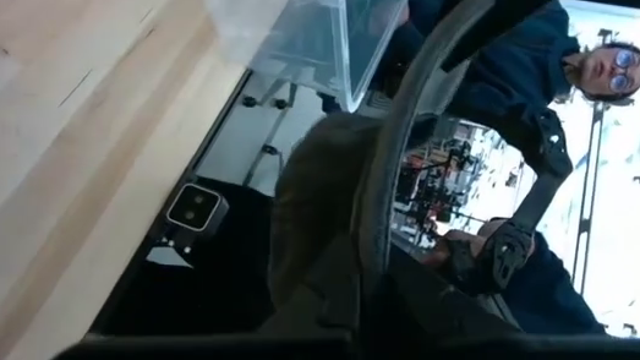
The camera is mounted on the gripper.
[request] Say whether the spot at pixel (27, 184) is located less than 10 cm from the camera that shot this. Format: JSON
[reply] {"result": false}
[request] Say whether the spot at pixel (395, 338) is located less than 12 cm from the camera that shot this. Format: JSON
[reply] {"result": true}
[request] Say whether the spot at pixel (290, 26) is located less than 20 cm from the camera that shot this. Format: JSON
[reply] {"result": false}
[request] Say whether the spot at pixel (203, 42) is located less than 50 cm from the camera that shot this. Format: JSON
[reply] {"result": true}
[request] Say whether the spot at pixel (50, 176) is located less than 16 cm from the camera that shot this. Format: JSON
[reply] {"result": false}
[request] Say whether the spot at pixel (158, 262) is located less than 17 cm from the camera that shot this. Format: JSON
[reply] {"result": false}
